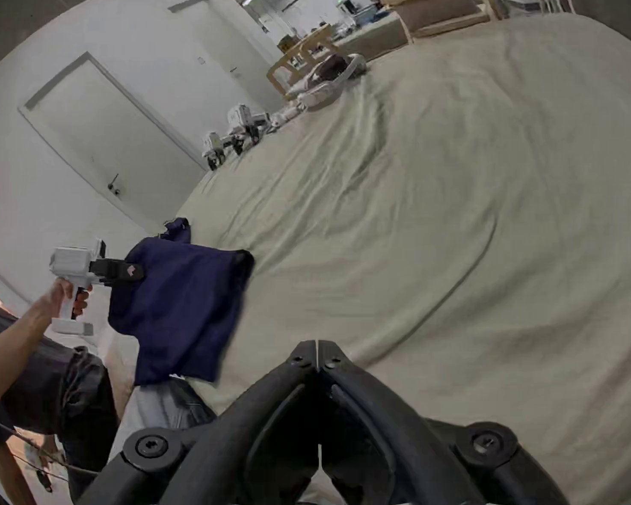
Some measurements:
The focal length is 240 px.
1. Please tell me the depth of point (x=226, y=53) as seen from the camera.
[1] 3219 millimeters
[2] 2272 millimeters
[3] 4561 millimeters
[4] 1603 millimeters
[2]
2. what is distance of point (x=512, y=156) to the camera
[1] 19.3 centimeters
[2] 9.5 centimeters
[1]
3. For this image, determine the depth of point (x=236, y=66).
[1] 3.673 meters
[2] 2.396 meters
[2]
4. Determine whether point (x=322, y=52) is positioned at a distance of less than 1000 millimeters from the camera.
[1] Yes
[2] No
[2]
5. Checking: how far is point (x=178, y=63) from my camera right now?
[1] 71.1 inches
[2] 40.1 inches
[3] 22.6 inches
[1]
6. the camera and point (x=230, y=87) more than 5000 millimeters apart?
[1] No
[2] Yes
[1]
